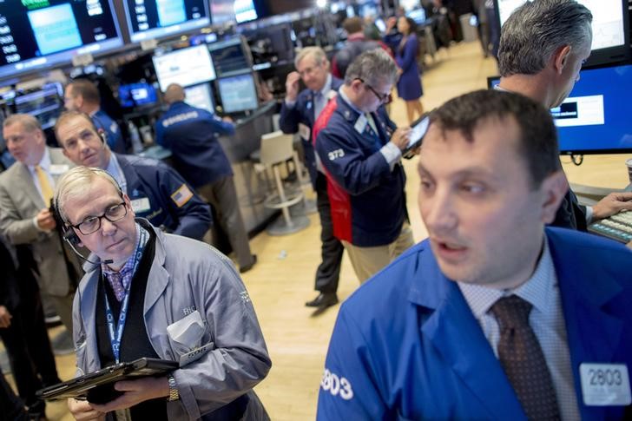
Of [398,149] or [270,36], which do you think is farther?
[270,36]

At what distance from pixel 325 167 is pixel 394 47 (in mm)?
6168

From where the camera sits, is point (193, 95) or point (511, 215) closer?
point (511, 215)

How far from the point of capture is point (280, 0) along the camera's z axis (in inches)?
309

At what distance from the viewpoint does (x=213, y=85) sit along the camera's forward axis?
6254mm

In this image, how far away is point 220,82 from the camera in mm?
6121

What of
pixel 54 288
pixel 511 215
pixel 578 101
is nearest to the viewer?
pixel 511 215

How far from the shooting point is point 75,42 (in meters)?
4.73

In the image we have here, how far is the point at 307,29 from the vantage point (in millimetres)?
8562

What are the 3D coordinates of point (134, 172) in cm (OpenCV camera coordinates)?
(-91, -19, 274)

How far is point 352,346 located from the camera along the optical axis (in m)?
1.08

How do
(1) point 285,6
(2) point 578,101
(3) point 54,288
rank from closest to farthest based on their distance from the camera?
1. (2) point 578,101
2. (3) point 54,288
3. (1) point 285,6

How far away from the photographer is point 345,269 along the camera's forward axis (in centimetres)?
461

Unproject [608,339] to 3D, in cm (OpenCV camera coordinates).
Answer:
(55, 24, 102)

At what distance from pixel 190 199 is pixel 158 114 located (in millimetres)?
3418

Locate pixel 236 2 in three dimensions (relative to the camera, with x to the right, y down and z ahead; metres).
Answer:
(-1.00, -2.61, 6.87)

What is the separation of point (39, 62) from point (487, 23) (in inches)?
348

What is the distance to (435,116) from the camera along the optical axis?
0.99 m

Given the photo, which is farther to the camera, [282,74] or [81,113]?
[282,74]

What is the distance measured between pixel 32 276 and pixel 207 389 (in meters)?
2.57

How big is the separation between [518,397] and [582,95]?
5.96 ft

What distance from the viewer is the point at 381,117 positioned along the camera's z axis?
321 centimetres

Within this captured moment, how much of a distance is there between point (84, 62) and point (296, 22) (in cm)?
425
